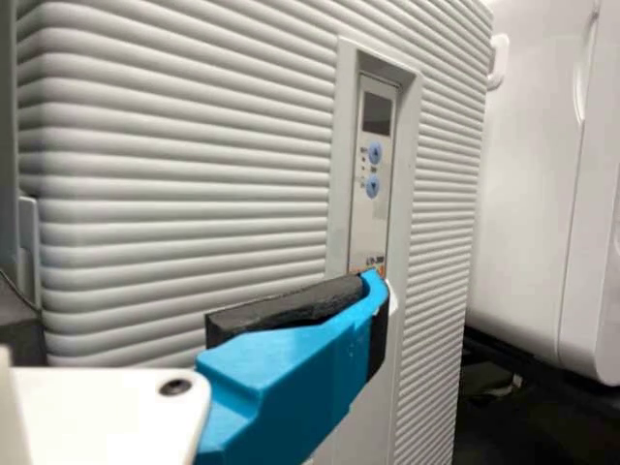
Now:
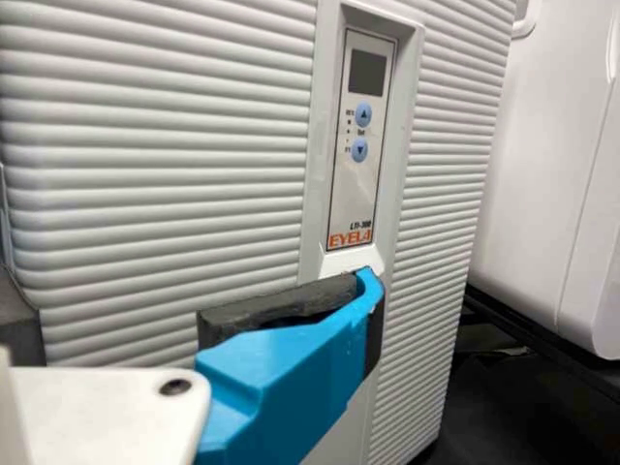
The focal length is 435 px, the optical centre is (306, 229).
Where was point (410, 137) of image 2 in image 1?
[414, 174]
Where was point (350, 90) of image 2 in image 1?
[363, 129]
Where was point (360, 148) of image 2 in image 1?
[373, 184]
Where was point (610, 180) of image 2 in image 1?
[593, 211]
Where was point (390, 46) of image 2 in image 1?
[395, 91]
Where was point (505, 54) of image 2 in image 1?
[483, 102]
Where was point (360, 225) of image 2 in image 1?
[375, 260]
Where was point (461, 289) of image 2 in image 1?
[461, 325]
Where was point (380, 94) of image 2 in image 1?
[388, 134]
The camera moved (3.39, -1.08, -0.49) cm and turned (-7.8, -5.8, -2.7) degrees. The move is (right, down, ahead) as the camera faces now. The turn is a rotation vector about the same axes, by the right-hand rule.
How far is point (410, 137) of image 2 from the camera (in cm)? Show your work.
Same point in image 1: (414, 174)
Lens distortion: small
Corrected for the turn = (414, 174) rotated by (7.8, 5.8, 2.7) degrees = (470, 116)
Disparity in x = 470 - 410 = 60 px
Pixels from centre = 470 - 306 = 164 px
Depth = (focal length * move right - pixels from centre * move ahead) / disparity = (435 * 3.39 - 164 * (-0.49)) / 60 = (1474.65 - (-80.36)) / 60 = 1555.01 / 60 = 25.9 cm
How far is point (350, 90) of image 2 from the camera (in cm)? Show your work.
Same point in image 1: (363, 129)
Lens distortion: small
Corrected for the turn = (363, 129) rotated by (7.8, 5.8, 2.7) degrees = (418, 66)
Disparity in x = 418 - 350 = 68 px
Pixels from centre = 418 - 306 = 112 px
Depth = (focal length * move right - pixels from centre * move ahead) / disparity = (435 * 3.39 - 112 * (-0.49)) / 68 = (1474.65 - (-54.88)) / 68 = 1529.53 / 68 = 22.5 cm
